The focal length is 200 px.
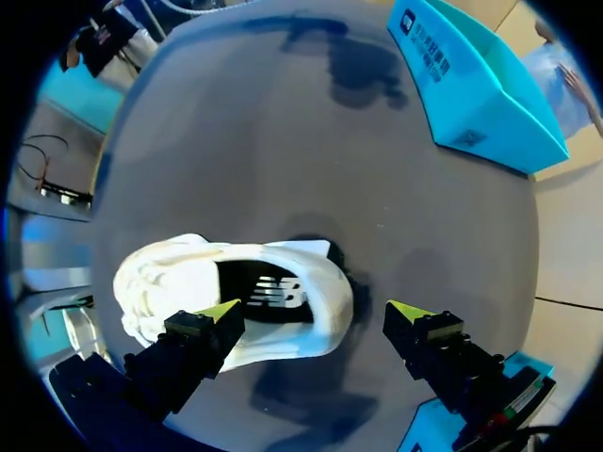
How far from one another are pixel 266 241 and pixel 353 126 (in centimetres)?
17.6

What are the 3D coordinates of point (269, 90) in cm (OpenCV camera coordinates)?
(-6.4, -20.0, 22.5)

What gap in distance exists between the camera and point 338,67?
230 mm

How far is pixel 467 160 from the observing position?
22.4 centimetres

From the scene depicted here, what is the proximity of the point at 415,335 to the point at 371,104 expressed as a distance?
272mm

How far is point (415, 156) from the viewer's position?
221 millimetres

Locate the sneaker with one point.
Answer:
(203, 283)

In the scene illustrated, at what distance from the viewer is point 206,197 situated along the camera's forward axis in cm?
21.3

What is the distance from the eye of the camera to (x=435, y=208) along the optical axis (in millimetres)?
217

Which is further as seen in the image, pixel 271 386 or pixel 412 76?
pixel 412 76

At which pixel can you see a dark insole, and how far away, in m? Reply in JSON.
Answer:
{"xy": [268, 293], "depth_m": 0.164}

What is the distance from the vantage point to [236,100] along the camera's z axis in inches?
8.79

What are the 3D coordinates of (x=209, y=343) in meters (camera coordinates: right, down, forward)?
(-0.044, 0.046, 0.064)

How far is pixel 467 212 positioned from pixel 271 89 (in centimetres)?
32.7

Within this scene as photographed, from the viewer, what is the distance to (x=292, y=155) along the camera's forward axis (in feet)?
0.715

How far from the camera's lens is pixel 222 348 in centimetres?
7.4

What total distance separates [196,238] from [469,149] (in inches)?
15.23

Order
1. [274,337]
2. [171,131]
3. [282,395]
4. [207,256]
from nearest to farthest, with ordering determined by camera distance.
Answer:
[207,256] → [274,337] → [282,395] → [171,131]
